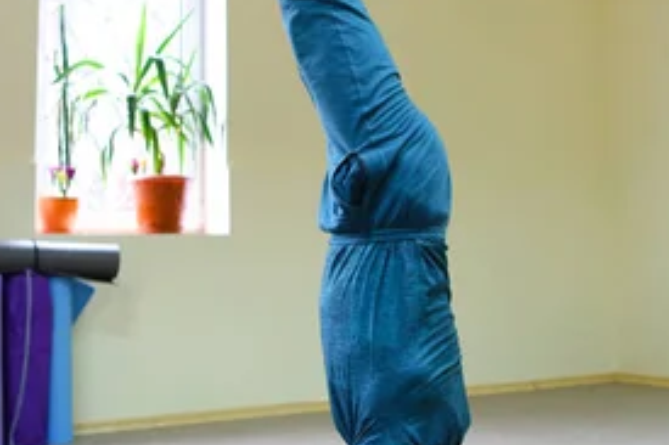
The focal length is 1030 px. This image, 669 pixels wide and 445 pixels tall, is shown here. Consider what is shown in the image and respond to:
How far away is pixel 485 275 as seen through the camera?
191 inches

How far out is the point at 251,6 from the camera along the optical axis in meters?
4.35

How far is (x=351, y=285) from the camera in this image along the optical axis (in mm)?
2054

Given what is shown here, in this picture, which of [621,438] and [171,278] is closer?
[621,438]

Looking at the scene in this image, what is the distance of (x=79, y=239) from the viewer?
12.9ft

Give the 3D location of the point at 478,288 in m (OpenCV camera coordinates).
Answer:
(0.68, 0.31, 4.82)

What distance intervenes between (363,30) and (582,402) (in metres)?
2.85

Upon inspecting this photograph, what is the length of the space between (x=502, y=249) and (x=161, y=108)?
70.0 inches

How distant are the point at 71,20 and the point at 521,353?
8.39ft

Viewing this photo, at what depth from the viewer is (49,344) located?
11.8 feet

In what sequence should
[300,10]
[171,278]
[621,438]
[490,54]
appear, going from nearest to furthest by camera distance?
[300,10] < [621,438] < [171,278] < [490,54]

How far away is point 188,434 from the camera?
12.6ft

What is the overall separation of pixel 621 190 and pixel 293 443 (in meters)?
2.48

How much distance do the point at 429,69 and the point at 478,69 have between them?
0.28m

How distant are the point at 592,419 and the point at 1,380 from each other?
215cm

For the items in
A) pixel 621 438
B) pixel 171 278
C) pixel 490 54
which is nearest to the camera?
pixel 621 438

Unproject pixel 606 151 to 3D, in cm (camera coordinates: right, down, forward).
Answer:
(142, -37, 527)

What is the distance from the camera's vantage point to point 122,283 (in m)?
4.02

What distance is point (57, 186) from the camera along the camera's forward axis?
4107mm

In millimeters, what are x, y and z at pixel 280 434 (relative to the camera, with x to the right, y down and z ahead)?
(-189, 762, 3780)

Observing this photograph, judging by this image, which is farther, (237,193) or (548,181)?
(548,181)

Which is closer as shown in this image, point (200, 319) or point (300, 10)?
point (300, 10)

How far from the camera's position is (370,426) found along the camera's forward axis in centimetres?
198
